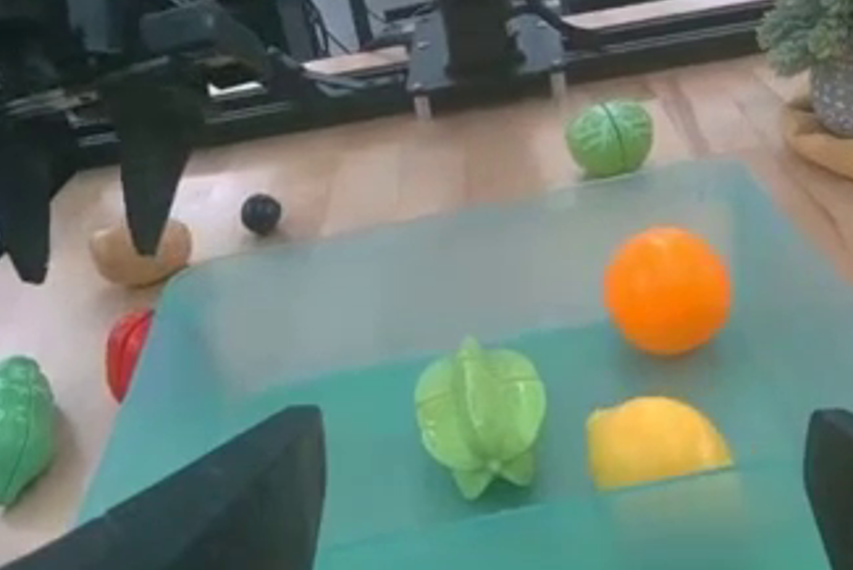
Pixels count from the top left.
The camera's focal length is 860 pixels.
### Looking from the bottom of the picture upward, is the orange located at x=665, y=277 seen later than the yellow lemon?
yes

### If a level laser beam moves downward across the image from its top, which of the yellow lemon or the orange located at x=665, y=277 does it cross first?
the orange

